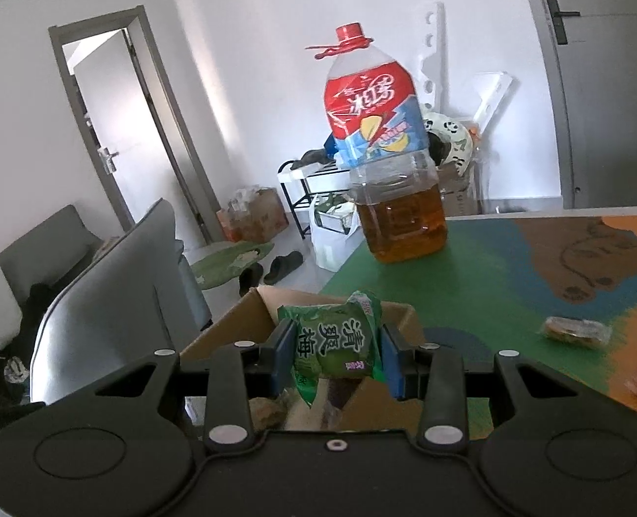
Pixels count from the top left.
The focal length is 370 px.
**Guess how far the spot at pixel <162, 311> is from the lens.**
About 0.529 meters from the camera.

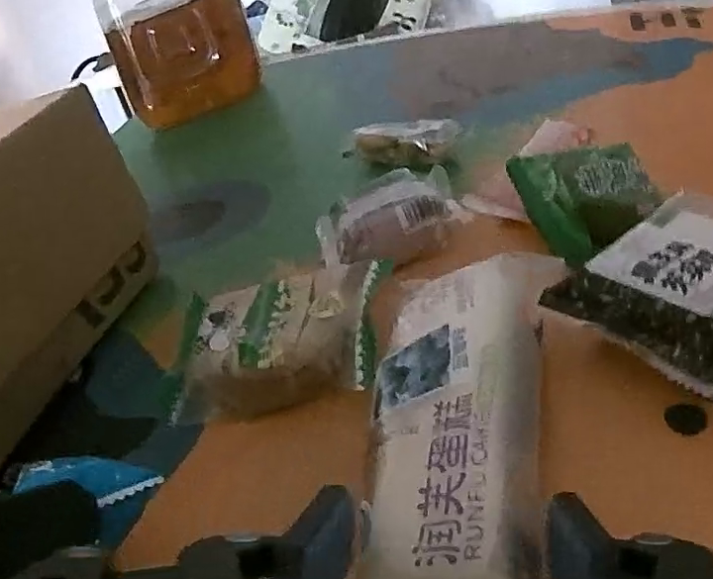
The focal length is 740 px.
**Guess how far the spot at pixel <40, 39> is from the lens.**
About 2.375 meters from the camera.

